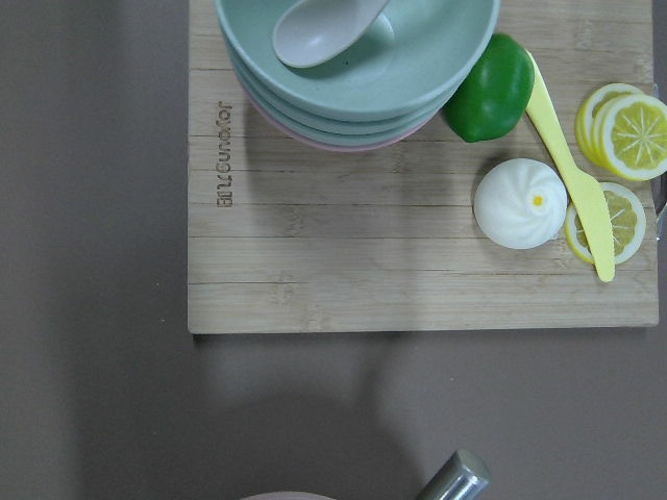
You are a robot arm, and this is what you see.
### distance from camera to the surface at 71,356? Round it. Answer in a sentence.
The range from the camera to the surface at 71,356 is 33 centimetres.

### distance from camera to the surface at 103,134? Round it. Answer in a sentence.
The range from the camera to the surface at 103,134 is 33 centimetres.

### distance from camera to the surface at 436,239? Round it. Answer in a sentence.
The range from the camera to the surface at 436,239 is 33 centimetres.

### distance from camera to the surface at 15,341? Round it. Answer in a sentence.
The range from the camera to the surface at 15,341 is 33 centimetres.

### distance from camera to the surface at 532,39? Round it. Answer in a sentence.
The range from the camera to the surface at 532,39 is 34 centimetres.

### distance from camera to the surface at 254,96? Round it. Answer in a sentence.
The range from the camera to the surface at 254,96 is 25 centimetres.

